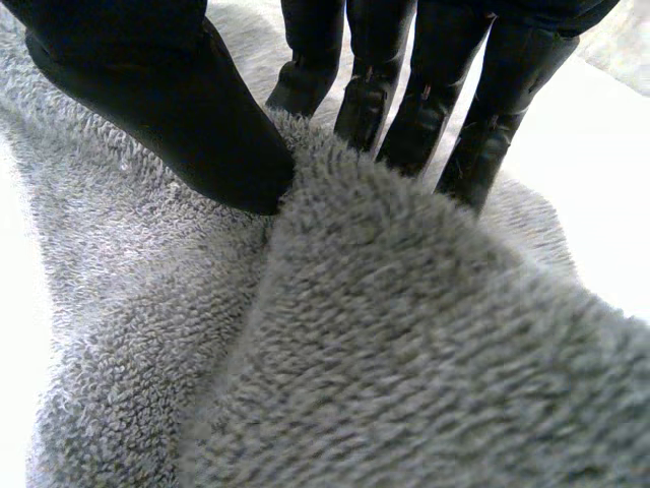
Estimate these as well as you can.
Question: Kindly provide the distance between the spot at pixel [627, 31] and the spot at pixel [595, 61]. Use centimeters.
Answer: 5.1

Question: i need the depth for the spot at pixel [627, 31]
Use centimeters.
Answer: 58.6

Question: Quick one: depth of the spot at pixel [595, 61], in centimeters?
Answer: 62.4

